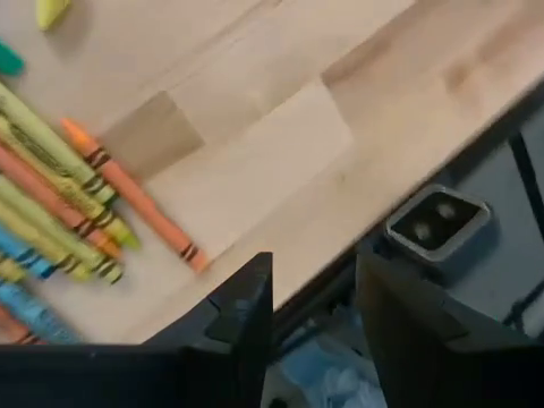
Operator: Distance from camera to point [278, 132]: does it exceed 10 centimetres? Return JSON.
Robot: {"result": true}
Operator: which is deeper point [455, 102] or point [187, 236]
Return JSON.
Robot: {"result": "point [455, 102]"}
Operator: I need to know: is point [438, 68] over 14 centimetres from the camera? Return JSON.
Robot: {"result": true}
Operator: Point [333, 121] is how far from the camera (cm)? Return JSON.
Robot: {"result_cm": 20.0}
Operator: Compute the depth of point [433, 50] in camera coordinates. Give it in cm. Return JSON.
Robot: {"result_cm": 20.8}
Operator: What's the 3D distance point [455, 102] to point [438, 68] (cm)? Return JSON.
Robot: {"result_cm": 2.5}
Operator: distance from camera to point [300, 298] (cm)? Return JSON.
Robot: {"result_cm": 22.1}
